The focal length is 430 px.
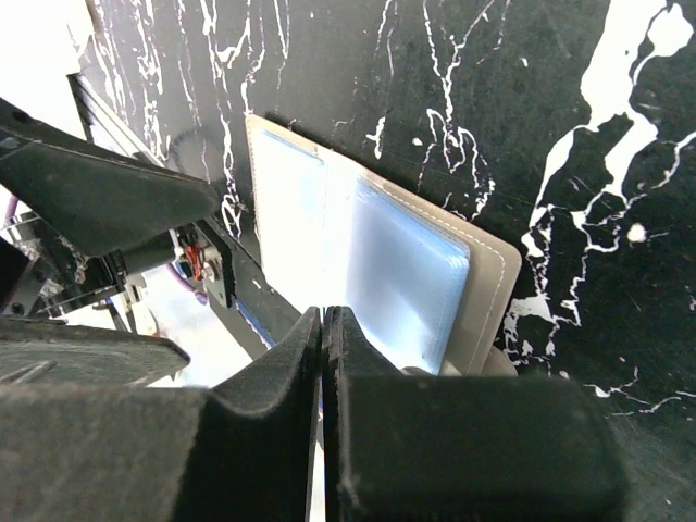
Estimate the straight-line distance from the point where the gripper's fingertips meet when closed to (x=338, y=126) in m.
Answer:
0.078

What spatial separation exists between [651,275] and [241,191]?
0.742 feet

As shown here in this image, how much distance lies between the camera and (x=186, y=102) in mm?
290

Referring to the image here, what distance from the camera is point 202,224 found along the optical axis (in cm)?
35.9

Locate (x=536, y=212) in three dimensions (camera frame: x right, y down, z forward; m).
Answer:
(0.054, -0.015, 0.122)

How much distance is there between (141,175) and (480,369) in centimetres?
15.7

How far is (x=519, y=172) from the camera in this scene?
12.1 cm

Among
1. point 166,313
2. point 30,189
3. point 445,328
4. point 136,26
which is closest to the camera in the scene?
point 445,328

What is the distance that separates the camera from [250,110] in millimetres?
227

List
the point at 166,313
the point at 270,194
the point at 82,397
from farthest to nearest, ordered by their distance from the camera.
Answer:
the point at 166,313 > the point at 270,194 > the point at 82,397

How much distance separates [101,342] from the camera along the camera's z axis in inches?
4.84

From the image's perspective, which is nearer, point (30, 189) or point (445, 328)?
point (445, 328)

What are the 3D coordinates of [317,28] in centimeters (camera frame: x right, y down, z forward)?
(-1.2, -9.1, 16.4)

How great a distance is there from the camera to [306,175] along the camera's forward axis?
19.6cm

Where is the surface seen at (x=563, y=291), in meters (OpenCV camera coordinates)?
(0.063, 0.008, 0.124)

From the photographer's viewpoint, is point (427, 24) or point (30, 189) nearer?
point (427, 24)

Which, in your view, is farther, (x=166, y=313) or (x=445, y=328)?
(x=166, y=313)

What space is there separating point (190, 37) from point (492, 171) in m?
0.211

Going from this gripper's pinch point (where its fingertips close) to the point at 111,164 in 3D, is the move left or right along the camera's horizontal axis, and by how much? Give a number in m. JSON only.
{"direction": "left", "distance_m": 0.090}

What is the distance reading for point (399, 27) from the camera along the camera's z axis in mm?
134

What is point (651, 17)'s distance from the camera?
86mm

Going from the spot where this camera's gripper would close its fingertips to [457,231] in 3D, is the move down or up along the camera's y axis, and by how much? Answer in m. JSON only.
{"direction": "up", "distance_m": 0.028}

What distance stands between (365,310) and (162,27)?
0.232 metres

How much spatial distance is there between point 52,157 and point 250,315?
20.6cm

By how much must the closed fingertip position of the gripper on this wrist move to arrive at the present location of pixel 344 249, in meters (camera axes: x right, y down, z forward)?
(0.006, -0.024, 0.044)

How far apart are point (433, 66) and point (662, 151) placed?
67mm

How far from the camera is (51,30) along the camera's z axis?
1.625 feet
